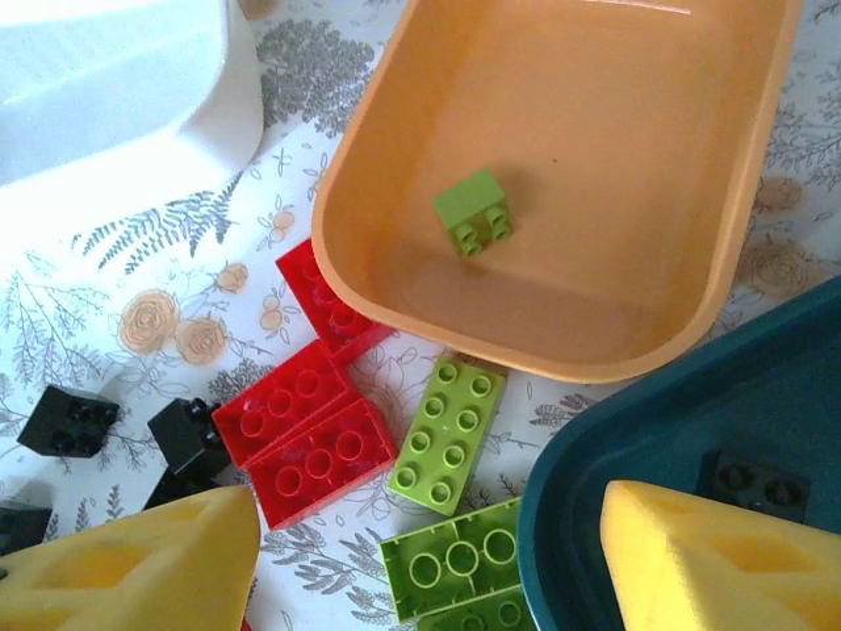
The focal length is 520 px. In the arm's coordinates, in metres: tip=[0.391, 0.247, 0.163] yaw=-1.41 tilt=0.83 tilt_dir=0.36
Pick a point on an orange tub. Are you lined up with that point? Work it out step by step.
Orange tub: at (618, 117)
Going straight down, the gripper lands at: (496, 511)
Error right in the image ≈ 0.077 m
Error up in the image ≈ 0.193 m
Image right, in the arm's axes = (cos(yaw), sin(yaw)) = (cos(-1.41), sin(-1.41)) = (0.160, -0.987)
Image up, in the arm's axes = (-sin(yaw), cos(yaw)) = (0.987, 0.160)
Move = error right × image right + error up × image up = 0.077 × (0.160, -0.987) + 0.193 × (0.987, 0.160) = (0.203, -0.045) m
New position = tip + move = (0.391, 0.247) + (0.203, -0.045) = (0.594, 0.202) m
Length of the move = √(0.203² + (-0.045)²) = 0.208 m
Lined up (within 0.02 m)? 0.208 ≥ 0.02, so no
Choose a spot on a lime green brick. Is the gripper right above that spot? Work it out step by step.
Lime green brick: at (451, 564)
Going straight down, the gripper lands at: (496, 511)
Error right in the image ≈ -0.018 m
Error up in the image ≈ -0.020 m
Image right, in the arm's axes = (cos(yaw), sin(yaw)) = (cos(-1.41), sin(-1.41)) = (0.160, -0.987)
Image up, in the arm's axes = (-sin(yaw), cos(yaw)) = (0.987, 0.160)
Move = error right × image right + error up × image up = -0.018 × (0.160, -0.987) + (-0.020) × (0.987, 0.160) = (-0.023, 0.015) m
New position = tip + move = (0.391, 0.247) + (-0.023, 0.015) = (0.368, 0.262) m
Length of the move = √((-0.023)² + 0.015²) = 0.027 m
Lined up (within 0.02 m)? 0.027 ≥ 0.02, so no
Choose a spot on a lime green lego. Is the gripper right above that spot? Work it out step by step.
Lime green lego: at (471, 209)
Going straight down, the gripper lands at: (496, 511)
Error right in the image ≈ 0.000 m
Error up in the image ≈ 0.129 m
Image right, in the arm's axes = (cos(yaw), sin(yaw)) = (cos(-1.41), sin(-1.41)) = (0.160, -0.987)
Image up, in the arm's axes = (-sin(yaw), cos(yaw)) = (0.987, 0.160)
Move = error right × image right + error up × image up = 0.000 × (0.160, -0.987) + 0.129 × (0.987, 0.160) = (0.127, 0.021) m
New position = tip + move = (0.391, 0.247) + (0.127, 0.021) = (0.518, 0.268) m
Length of the move = √(0.127² + 0.021²) = 0.129 m
Lined up (within 0.02 m)? 0.129 ≥ 0.02, so no
